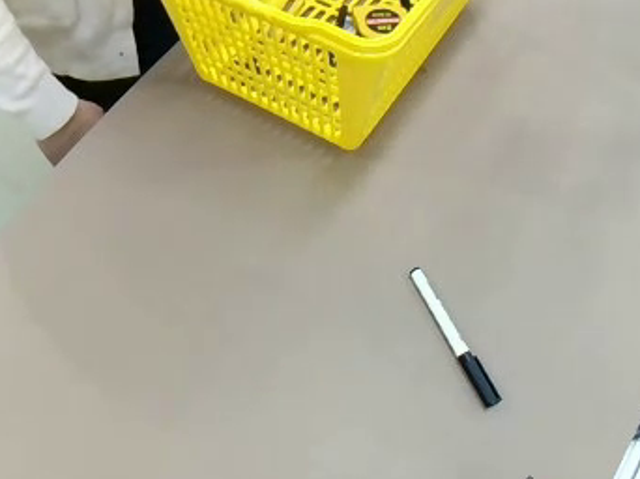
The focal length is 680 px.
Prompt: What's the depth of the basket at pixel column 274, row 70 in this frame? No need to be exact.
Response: around 0.58 meters

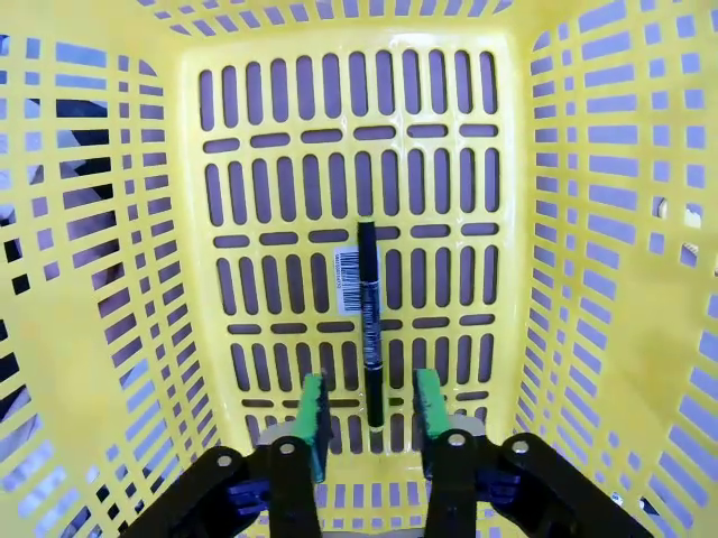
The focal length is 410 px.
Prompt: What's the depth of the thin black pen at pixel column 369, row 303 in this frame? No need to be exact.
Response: around 0.22 meters

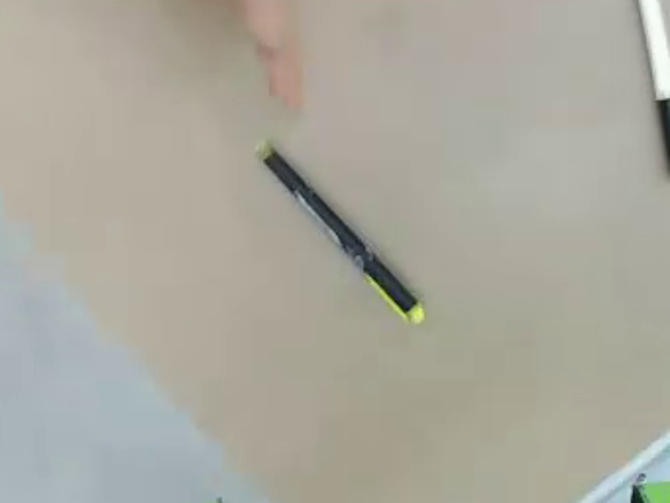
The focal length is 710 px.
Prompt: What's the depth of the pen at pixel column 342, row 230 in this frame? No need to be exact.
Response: around 0.40 meters

